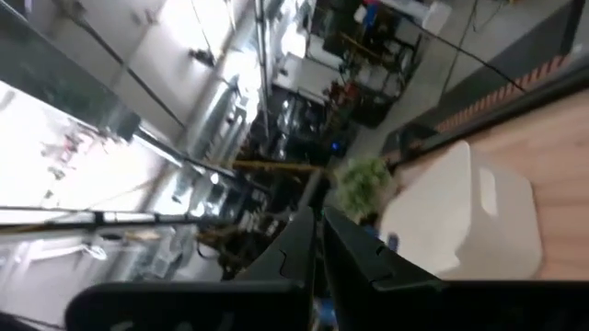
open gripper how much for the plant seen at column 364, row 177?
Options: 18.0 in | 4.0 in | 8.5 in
4.0 in
